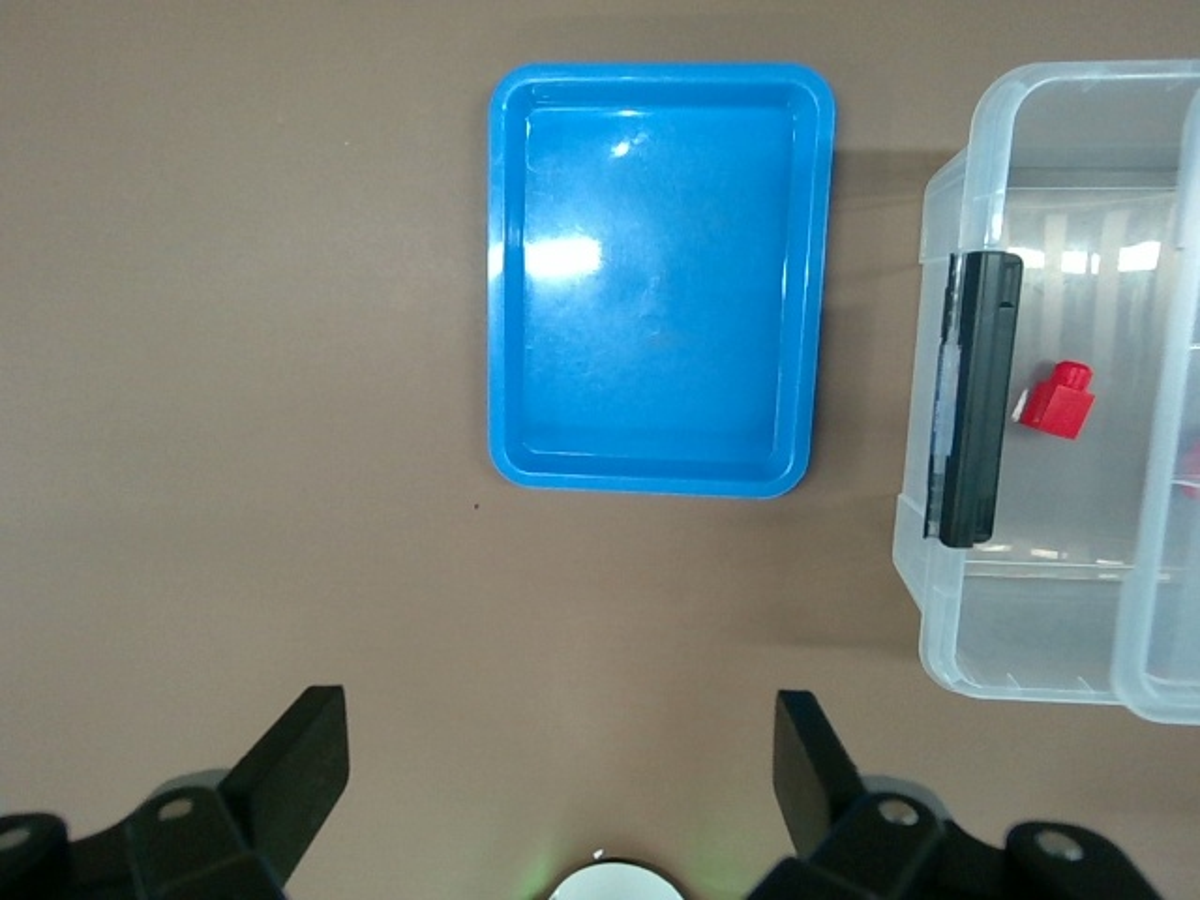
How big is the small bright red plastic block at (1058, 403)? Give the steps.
Actual size ≈ 5.8 cm
Edges: (1046, 432), (1077, 362)
Size in the image = √((1077 - 1046)² + (432 - 362)²) = 77 px
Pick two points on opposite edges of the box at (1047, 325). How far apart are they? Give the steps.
Actual size ≈ 37.7 cm
Edges: (1047, 64), (1047, 700)
Size in the image = 700 - 64 = 636 px
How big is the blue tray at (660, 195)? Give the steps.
Actual size ≈ 33.1 cm
Edges: (644, 490), (665, 65)
Size in the image = √((665 - 644)² + (490 - 65)²) = 426 px
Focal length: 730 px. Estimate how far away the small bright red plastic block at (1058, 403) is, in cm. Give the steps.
Depth = focal length · actual size / size in the image = 730 · 5.8 / 77 = 55.0 cm
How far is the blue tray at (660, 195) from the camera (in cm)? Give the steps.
Depth = focal length · actual size / size in the image = 730 · 33.1 / 426 = 56.7 cm
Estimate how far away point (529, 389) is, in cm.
62.6
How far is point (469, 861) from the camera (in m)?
0.723
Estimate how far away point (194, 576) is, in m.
0.687
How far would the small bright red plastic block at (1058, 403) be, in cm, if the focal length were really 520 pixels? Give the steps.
Depth = focal length · actual size / size in the image = 520 · 5.8 / 77 = 39.2 cm
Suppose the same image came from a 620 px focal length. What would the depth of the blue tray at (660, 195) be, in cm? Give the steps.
Depth = focal length · actual size / size in the image = 620 · 33.1 / 426 = 48.2 cm
